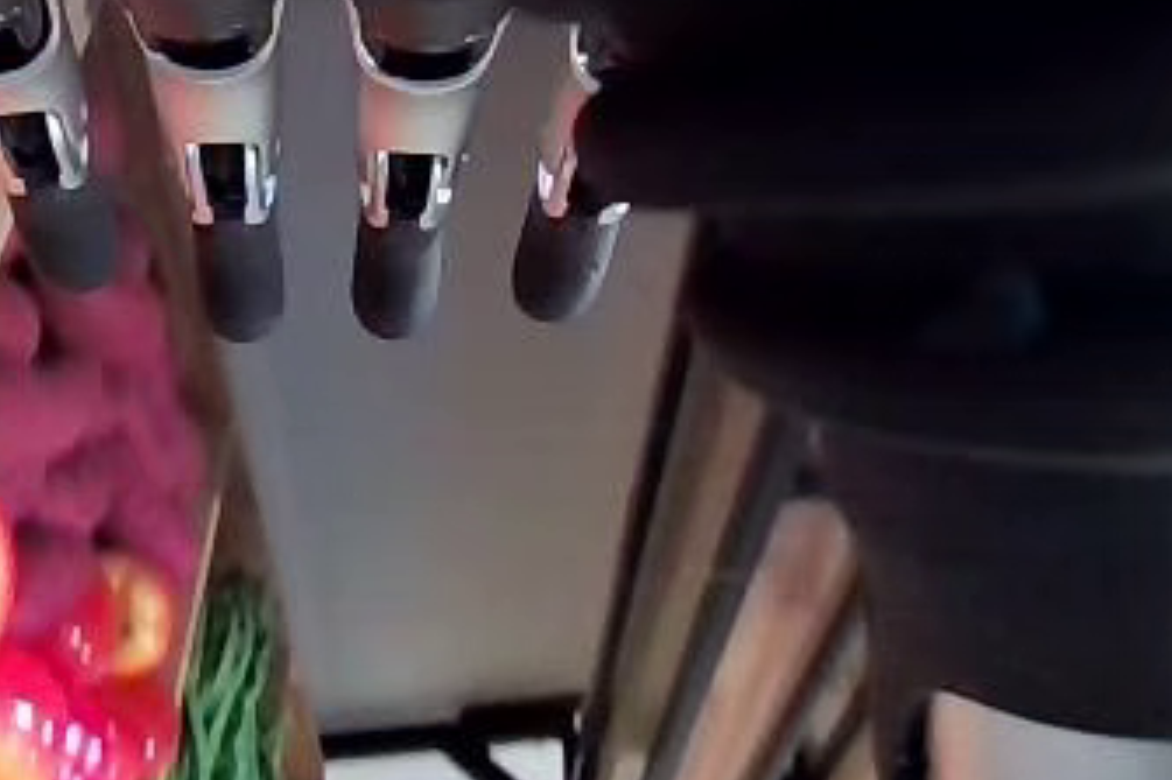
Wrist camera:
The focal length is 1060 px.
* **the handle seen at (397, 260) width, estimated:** 1.5 cm
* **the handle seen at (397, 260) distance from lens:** 18.0 cm
